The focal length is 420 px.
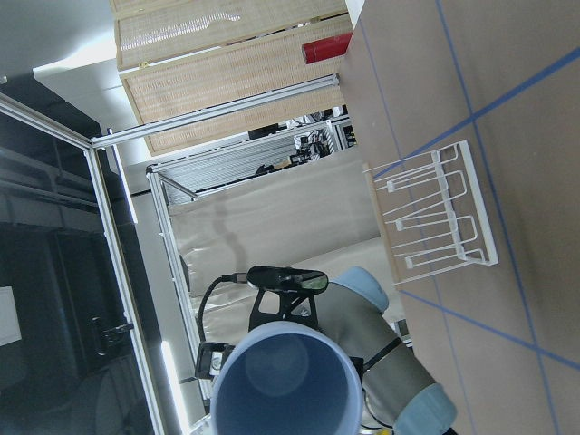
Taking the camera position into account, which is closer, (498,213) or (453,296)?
(498,213)

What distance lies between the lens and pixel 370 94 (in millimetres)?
1189

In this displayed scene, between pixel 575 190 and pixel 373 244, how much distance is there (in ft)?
4.212

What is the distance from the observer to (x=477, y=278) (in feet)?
2.703

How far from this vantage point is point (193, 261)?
183.5 centimetres

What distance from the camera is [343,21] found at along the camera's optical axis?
1782mm

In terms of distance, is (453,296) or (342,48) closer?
(453,296)

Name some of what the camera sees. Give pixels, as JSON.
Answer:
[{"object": "holder", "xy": [436, 218]}]

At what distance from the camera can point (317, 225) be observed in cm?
183.9

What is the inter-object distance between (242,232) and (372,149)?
756mm

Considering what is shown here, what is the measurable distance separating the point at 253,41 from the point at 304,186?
2.123 ft

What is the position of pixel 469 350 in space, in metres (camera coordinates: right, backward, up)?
(0.404, -0.939, -0.302)

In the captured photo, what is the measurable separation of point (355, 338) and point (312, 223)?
130.5cm

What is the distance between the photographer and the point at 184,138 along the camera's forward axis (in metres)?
1.838

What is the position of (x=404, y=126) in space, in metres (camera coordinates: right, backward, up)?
(0.274, -1.002, 0.215)

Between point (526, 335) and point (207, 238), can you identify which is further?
point (207, 238)

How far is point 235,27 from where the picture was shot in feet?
5.787

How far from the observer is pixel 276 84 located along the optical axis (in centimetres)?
180.7
